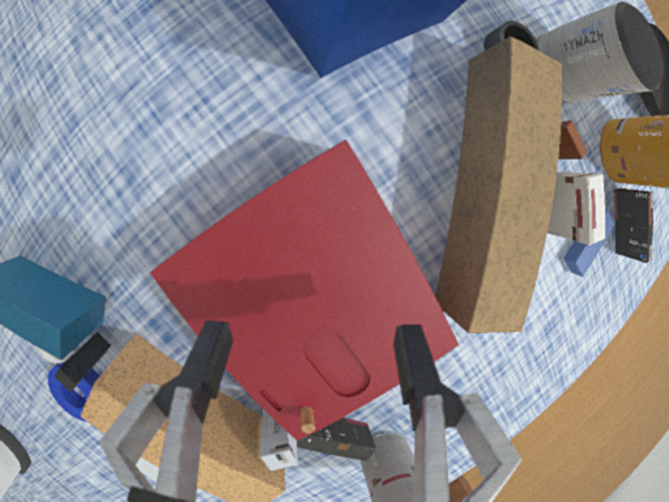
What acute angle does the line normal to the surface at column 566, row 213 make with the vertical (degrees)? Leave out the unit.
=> 90
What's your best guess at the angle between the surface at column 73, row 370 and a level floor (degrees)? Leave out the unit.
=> 89
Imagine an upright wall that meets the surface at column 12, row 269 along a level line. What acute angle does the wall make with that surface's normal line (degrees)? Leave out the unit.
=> 90
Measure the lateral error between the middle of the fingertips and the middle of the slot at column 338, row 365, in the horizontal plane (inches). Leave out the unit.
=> 1.9
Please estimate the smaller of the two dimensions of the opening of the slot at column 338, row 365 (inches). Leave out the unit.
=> 1.0
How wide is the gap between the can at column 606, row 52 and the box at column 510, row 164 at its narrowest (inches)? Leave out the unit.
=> 1.1
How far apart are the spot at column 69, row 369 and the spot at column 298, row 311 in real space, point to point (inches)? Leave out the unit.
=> 7.2
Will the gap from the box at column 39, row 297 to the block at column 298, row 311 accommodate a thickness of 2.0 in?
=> Yep
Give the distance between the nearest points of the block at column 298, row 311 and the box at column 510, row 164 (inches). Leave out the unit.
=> 0.4
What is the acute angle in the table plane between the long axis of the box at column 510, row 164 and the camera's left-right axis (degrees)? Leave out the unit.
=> 82
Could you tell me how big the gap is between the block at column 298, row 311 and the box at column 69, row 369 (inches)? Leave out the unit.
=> 4.5
